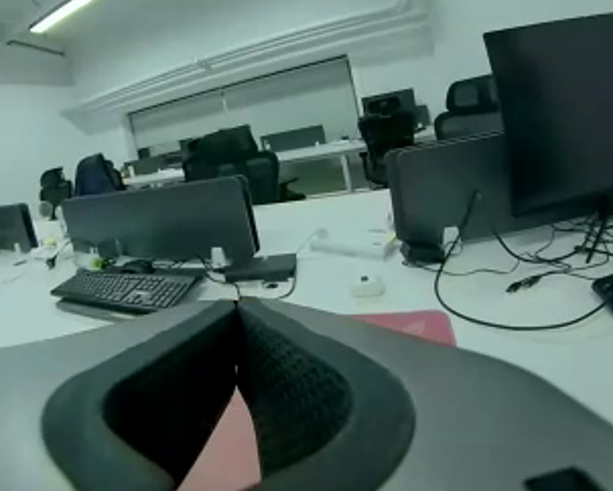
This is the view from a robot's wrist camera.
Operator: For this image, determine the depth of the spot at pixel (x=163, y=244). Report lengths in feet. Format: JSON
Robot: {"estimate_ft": 3.0}
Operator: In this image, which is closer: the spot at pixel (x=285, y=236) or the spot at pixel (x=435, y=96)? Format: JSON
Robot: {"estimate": "spot at pixel (x=285, y=236)"}
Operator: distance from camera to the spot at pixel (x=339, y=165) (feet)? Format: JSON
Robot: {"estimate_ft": 11.8}
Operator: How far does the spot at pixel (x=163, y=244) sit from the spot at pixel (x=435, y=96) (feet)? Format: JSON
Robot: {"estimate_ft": 11.3}
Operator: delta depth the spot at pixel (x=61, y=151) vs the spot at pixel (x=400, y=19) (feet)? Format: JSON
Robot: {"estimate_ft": 2.7}
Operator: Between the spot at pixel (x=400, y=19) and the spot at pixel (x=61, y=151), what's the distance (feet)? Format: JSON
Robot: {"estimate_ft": 16.7}
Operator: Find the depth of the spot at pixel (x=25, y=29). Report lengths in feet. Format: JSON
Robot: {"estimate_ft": 7.4}
